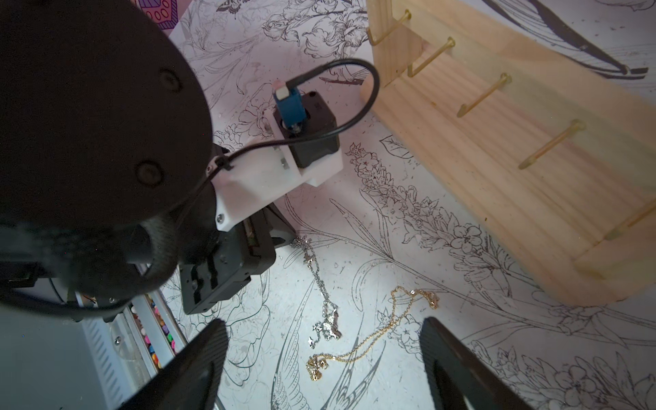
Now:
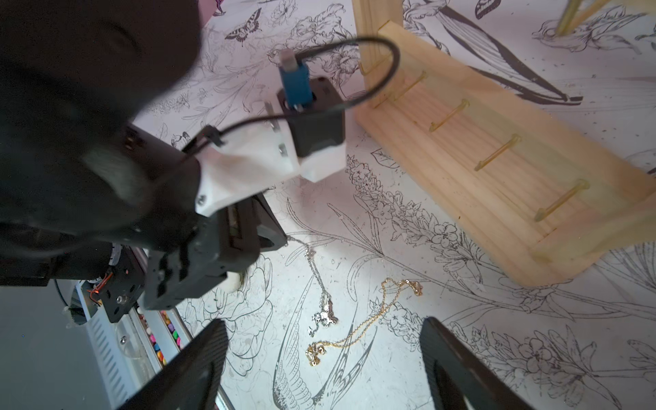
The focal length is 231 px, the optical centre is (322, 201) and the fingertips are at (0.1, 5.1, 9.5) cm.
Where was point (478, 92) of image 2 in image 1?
[527, 62]
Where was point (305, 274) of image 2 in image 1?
[305, 279]
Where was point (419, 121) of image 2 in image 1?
[439, 103]
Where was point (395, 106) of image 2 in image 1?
[409, 85]
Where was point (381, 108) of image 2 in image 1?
[393, 87]
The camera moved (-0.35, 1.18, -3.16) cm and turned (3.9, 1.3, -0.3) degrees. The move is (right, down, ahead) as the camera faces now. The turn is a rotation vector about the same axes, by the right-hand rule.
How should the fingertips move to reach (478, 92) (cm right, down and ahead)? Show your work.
Same point in image 1: (527, 62)
Lens distortion: small
Corrected for the turn = (527, 62) rotated by (-3.9, -1.3, 0.3) degrees = (511, 86)
Parallax in x = 511 − 478 = 33 px
Pixels from centre = 511 − 322 = 189 px
Depth = (focal length × move right − pixels from centre × move ahead) / parallax = (231 × (-0.35) − 189 × (-3.16)) / 33 = (-80.85 − (-597.24)) / 33 = 516.39 / 33 = 15.6 cm
Right of the camera ≈ 10.6 cm
Down from the camera ≈ -6.9 cm
Offset = (right, down, depth) − fingertips = (10.6, -6.9, 15.6) − (0.1, 5.1, 9.5) = (10.5, -12.0, 6.1) cm
If I closed now, would that point be between the fingertips? no
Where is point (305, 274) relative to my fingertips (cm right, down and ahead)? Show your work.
Same point in image 1: (305, 279)
Lens distortion: small
Corrected for the turn = (305, 279) rotated by (-3.9, -1.3, 0.3) degrees = (299, 297)
Parallax in y = 297 − 274 = 23 px
Pixels from centre = 297 − 201 = 96 px
Depth = (focal length × move down − pixels from centre × move ahead) / parallax = (231 × 1.18 − 96 × (-3.16)) / 23 = (272.58 − (-303.36)) / 23 = 575.94 / 23 = 25.0 cm
Right of the camera ≈ -1.8 cm
Down from the camera ≈ 7.5 cm
Offset = (right, down, depth) − fingertips = (-1.8, 7.5, 25.0) − (0.1, 5.1, 9.5) = (-1.9, 2.4, 15.5) cm
If I closed now, would that point be between the fingertips? no
